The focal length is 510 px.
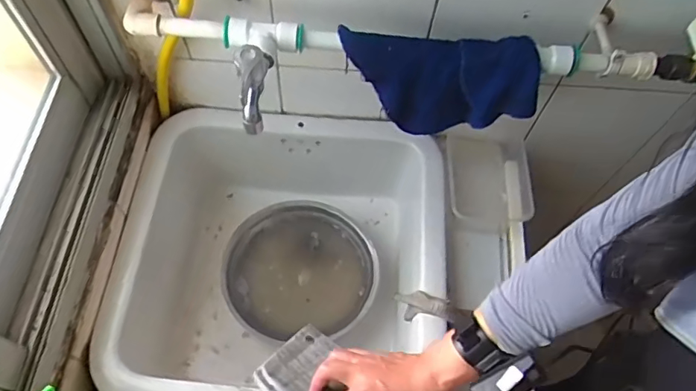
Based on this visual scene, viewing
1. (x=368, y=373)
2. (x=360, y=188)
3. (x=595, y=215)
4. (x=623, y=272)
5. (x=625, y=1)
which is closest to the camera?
(x=623, y=272)

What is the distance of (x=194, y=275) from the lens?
87.1 centimetres

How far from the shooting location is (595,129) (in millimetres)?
873

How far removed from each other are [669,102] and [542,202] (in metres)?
0.299

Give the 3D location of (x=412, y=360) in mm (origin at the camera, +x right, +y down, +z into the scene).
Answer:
(74, 188, 582)

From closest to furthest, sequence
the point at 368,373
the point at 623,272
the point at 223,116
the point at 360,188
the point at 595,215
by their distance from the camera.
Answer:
the point at 623,272 < the point at 595,215 < the point at 368,373 < the point at 223,116 < the point at 360,188

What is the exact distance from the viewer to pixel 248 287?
82.0 cm

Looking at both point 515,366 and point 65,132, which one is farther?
point 65,132

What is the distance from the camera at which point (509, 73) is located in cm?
61.2

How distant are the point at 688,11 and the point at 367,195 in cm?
55.9

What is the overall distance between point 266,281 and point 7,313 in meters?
0.370

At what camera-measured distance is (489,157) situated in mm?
925

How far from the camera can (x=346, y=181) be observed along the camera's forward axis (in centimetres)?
93.4

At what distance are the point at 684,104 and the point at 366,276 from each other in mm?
587

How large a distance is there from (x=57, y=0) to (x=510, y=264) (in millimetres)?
721

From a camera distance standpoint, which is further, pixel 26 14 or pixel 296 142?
pixel 296 142

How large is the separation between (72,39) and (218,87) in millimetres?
209

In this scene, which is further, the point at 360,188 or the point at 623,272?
the point at 360,188

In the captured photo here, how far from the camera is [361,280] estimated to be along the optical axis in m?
0.851

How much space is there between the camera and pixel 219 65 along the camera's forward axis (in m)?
0.739

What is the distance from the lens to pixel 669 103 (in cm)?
82.6

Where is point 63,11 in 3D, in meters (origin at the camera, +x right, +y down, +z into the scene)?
(-0.348, -0.225, 0.628)

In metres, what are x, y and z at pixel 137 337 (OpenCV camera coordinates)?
(-0.307, 0.207, 0.743)
